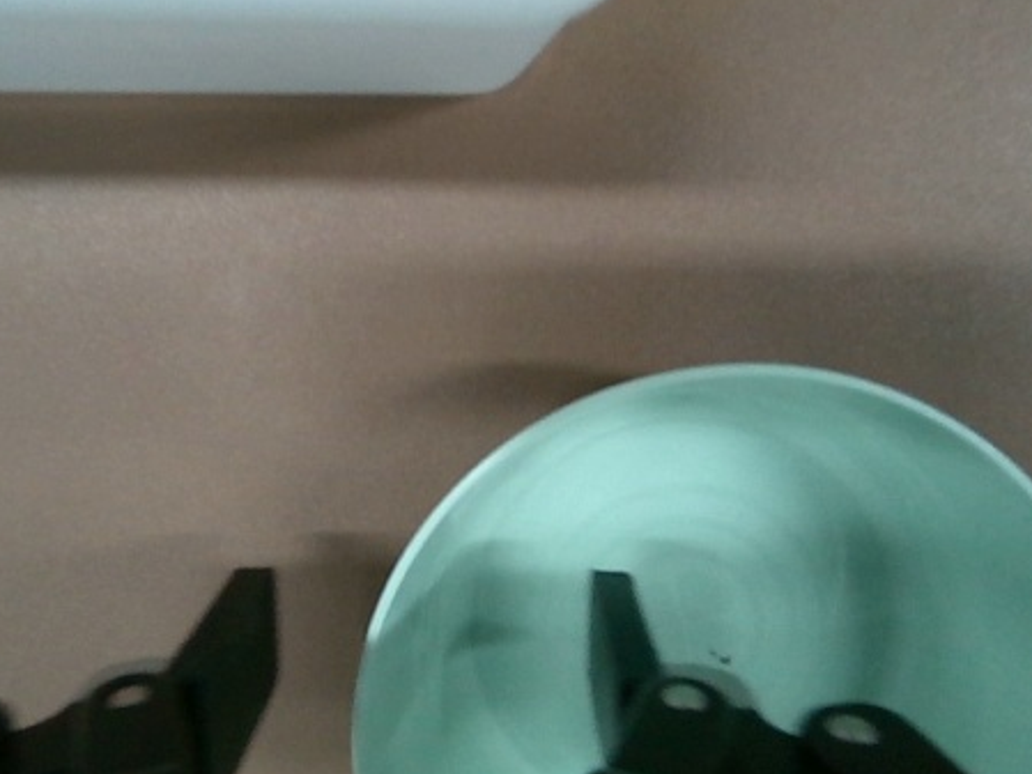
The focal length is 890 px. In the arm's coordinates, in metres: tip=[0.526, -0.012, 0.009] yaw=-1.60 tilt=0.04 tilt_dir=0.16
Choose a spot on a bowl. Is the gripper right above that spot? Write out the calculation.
Bowl: at (846, 511)
Going straight down, the gripper lands at: (429, 649)
Offset right in the image ~ 0.081 m
Offset up in the image ~ 0.022 m
Image right, in the arm's axes = (cos(yaw), sin(yaw)) = (cos(-1.60), sin(-1.60)) = (-0.029, -1.000)
Image up, in the arm's axes = (-sin(yaw), cos(yaw)) = (1.000, -0.029)
Move = offset right * image right + offset up * image up = 0.081 * (-0.029, -1.000) + 0.022 * (1.000, -0.029) = (0.020, -0.082) m
Goal = tip + move = (0.526, -0.012) + (0.020, -0.082) = (0.546, -0.094) m
Distance to move = sqrt(0.020**2 + (-0.082)**2) = 0.084 m
Lined up (within 0.02 m)? 0.084 >= 0.02, so no
